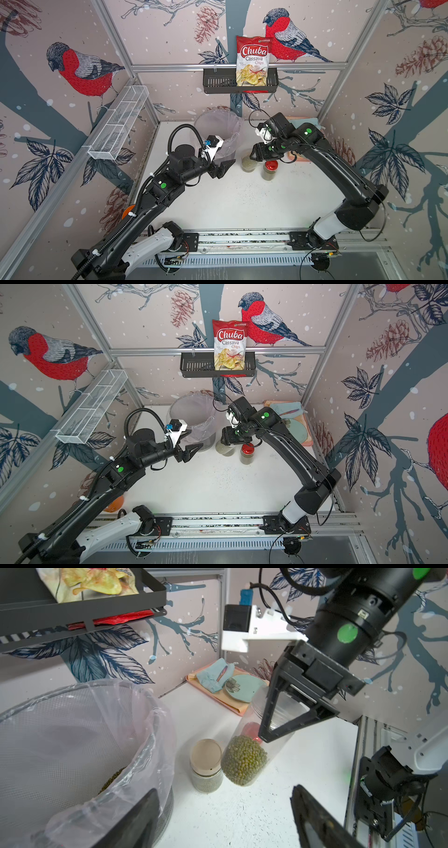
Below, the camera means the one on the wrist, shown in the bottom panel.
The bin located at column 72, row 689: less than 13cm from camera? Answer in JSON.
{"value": false}
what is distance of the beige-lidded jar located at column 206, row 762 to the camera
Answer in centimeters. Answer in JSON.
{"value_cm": 35.2}
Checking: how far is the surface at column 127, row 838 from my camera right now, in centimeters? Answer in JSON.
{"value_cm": 6.8}
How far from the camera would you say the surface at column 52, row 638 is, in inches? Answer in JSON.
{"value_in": 11.4}
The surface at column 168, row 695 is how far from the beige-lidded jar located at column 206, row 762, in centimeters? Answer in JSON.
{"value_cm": 43.4}
